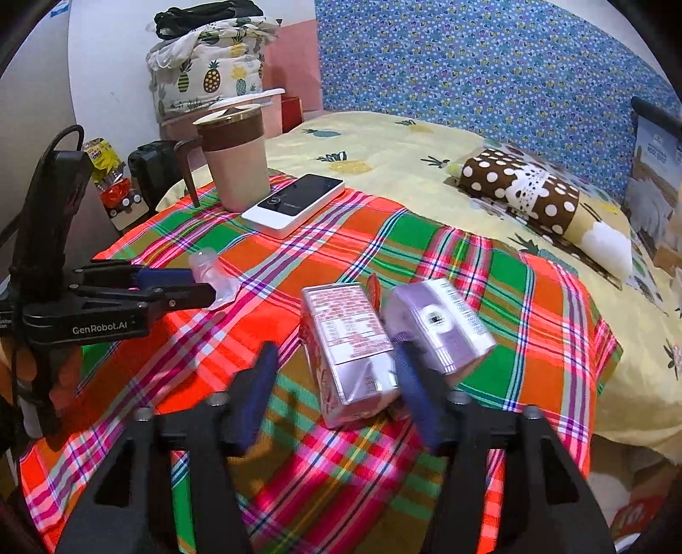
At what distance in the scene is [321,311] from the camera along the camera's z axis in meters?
0.151

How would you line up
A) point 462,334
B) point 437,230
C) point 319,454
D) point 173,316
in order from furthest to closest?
1. point 437,230
2. point 173,316
3. point 319,454
4. point 462,334

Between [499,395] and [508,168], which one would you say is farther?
[508,168]

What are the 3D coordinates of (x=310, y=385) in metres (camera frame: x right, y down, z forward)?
(-0.016, 0.070, 0.171)

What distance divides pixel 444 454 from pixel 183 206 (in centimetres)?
43.6

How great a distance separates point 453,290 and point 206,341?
0.186 m

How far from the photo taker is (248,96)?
0.781 meters

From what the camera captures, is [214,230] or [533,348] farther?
[214,230]

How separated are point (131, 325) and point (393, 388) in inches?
5.44

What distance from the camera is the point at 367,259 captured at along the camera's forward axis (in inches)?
9.84

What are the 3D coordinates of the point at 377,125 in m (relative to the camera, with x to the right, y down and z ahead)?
(0.182, -0.653, 0.931)

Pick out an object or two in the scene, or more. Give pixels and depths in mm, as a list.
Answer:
- purple carton (439,328): 120 mm
- strawberry milk carton (347,349): 134 mm

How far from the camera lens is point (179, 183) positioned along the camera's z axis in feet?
2.136

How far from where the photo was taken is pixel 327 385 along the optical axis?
135mm

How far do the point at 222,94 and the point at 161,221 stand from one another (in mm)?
737

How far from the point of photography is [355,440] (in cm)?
14.4

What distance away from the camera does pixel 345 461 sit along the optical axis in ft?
0.441

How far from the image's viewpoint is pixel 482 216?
0.474 meters
